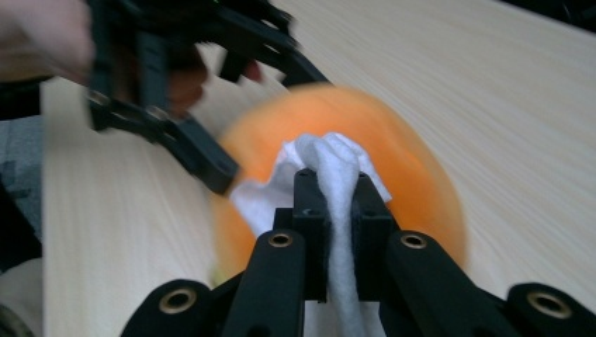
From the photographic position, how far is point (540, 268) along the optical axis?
0.603 feet

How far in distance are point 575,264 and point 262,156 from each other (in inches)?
8.00

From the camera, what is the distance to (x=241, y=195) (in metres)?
0.112

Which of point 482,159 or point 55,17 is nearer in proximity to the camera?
point 55,17

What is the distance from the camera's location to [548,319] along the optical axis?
0.164ft

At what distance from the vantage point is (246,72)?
19.3cm

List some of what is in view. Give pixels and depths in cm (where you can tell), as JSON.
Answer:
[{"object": "ball", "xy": [413, 174]}, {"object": "white wipe", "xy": [331, 159], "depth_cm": 9.4}]

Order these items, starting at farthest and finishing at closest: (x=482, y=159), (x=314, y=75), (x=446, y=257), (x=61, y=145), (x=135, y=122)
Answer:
(x=61, y=145) > (x=482, y=159) > (x=314, y=75) > (x=135, y=122) > (x=446, y=257)

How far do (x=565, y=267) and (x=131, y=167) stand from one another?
1.039 ft

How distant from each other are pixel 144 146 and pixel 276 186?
0.690ft

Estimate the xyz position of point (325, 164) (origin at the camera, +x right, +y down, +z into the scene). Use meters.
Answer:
(0.008, -0.001, 0.094)

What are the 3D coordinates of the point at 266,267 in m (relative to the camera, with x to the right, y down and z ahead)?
(-0.006, 0.020, 0.061)

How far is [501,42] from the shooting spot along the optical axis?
0.367m

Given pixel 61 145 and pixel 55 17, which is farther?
pixel 61 145

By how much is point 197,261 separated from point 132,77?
0.117m

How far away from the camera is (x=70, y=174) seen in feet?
0.833

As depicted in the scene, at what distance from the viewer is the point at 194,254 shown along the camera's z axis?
201 mm

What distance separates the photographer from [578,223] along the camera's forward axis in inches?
7.97
